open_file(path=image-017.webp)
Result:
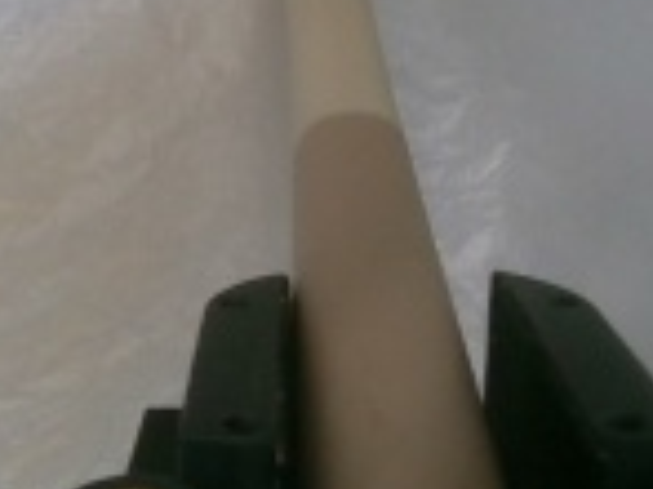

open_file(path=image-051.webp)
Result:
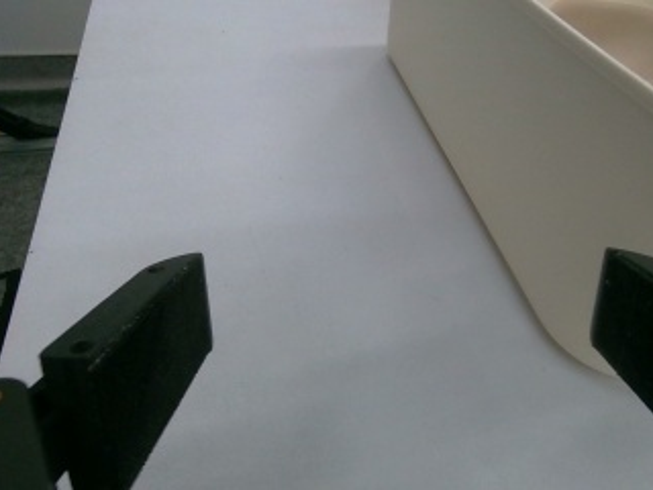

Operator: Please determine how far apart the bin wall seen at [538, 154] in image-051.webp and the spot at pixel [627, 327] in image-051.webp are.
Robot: 0.079 m
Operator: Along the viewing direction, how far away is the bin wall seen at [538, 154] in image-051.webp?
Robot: 0.146 m
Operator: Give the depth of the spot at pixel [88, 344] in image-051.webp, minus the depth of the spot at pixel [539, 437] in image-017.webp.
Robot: -0.020 m
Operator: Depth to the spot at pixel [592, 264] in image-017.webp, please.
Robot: 0.171 m
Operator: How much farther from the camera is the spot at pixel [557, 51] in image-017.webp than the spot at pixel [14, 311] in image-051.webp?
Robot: 0.045 m
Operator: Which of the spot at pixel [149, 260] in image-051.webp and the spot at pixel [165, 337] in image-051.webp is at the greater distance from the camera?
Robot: the spot at pixel [149, 260] in image-051.webp
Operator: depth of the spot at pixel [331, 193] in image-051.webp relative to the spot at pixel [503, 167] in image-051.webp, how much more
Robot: 0.037 m
